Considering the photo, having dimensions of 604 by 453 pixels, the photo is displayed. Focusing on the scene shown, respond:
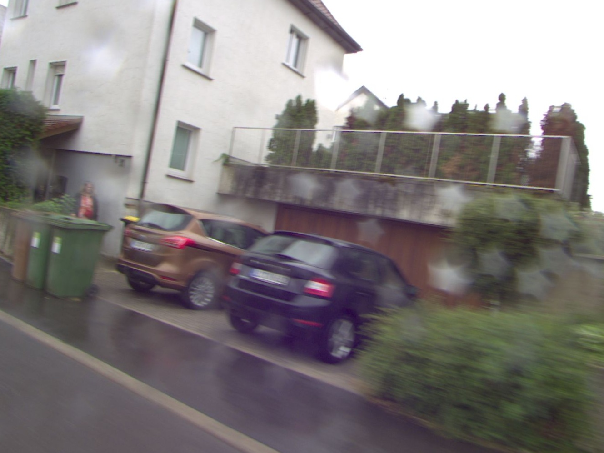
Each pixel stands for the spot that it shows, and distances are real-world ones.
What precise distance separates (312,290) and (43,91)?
1191 cm

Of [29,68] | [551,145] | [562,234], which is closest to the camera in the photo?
[562,234]

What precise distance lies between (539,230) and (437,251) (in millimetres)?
4188

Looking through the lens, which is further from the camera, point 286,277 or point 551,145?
point 551,145

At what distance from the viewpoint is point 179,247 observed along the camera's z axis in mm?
6780

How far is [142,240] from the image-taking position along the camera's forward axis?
7220 mm

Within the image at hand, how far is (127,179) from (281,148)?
4.02 meters

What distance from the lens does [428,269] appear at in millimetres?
9470

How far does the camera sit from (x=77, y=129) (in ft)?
38.7

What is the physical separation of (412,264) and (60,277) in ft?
21.7

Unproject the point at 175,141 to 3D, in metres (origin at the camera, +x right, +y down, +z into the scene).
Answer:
(-3.11, -2.01, 11.26)

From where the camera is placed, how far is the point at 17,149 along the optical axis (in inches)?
372

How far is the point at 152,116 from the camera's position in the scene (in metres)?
10.6

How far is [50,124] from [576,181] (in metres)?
12.3

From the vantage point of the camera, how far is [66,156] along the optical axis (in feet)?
40.0

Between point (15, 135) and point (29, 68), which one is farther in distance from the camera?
point (29, 68)

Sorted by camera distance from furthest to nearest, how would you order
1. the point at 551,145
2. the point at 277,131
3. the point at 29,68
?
the point at 29,68, the point at 277,131, the point at 551,145

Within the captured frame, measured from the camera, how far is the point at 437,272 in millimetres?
9353

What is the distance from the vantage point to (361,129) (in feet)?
36.4

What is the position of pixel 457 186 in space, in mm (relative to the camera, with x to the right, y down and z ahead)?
(3033, -750, 8573)

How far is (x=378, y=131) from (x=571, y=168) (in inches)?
170

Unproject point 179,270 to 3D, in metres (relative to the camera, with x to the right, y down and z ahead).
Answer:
(-1.83, 0.64, 6.89)

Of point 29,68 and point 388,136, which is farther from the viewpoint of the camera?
point 29,68
